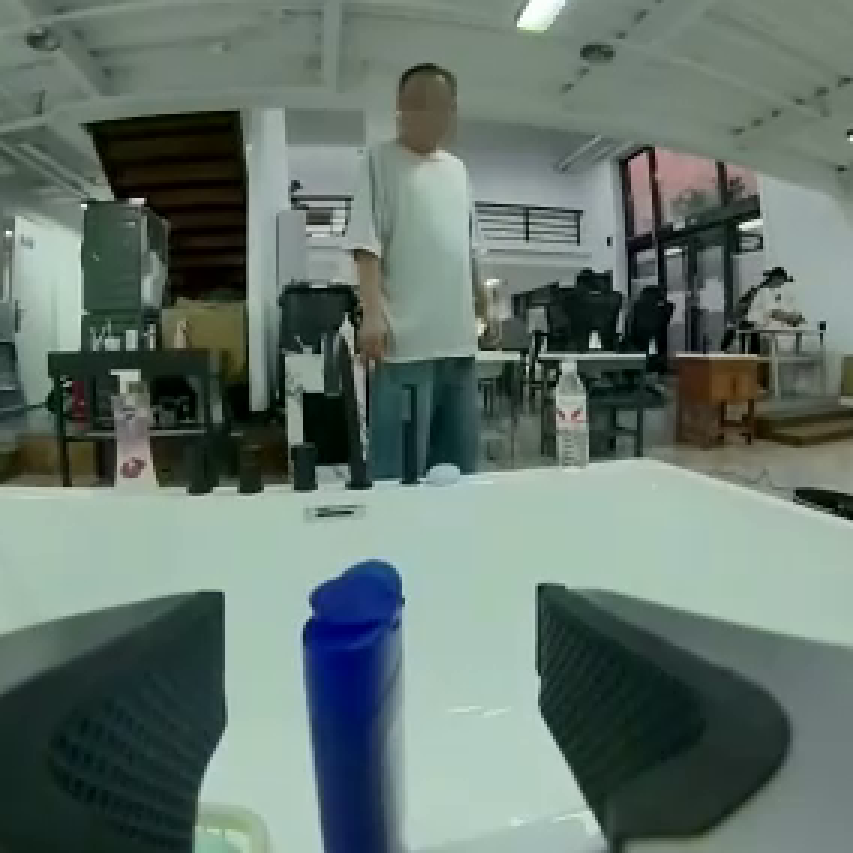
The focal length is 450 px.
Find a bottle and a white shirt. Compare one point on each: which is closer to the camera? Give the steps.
Bottle: at (569, 400), depth ≈ 90.6 cm
White shirt: at (415, 223), depth ≈ 143.7 cm
Depths: 90.6 < 143.7
Closer: bottle
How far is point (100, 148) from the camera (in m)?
3.141
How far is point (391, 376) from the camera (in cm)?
147.8
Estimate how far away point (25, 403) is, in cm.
361.7
